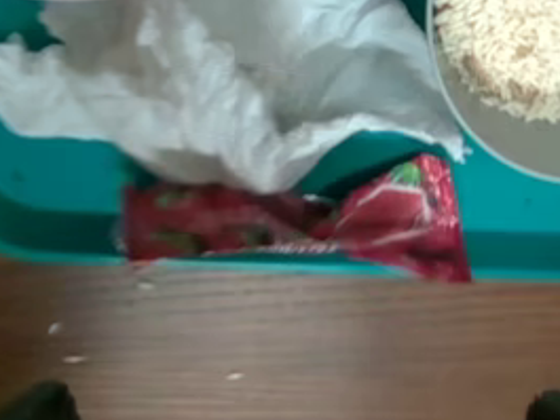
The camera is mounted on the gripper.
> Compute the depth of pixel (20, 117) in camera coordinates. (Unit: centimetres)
23 cm from the camera.
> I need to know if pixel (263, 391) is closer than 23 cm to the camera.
no
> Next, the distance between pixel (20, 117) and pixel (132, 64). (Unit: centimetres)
About 6 cm, straight-line.
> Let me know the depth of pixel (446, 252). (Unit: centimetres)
Maybe 26 cm.
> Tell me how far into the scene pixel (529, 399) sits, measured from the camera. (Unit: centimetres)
Depth: 33 cm.
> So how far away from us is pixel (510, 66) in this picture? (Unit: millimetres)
That's 229 mm.
